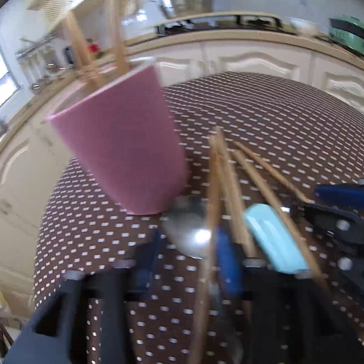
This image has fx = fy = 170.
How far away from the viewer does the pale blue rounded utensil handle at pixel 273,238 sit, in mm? 99 mm
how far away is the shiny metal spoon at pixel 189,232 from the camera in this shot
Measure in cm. 13 cm
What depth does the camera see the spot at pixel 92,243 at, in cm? 14 cm
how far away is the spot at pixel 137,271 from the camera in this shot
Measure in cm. 8 cm
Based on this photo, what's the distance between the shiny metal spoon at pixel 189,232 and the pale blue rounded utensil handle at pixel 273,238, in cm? 6 cm
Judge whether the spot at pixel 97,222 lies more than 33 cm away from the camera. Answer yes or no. No
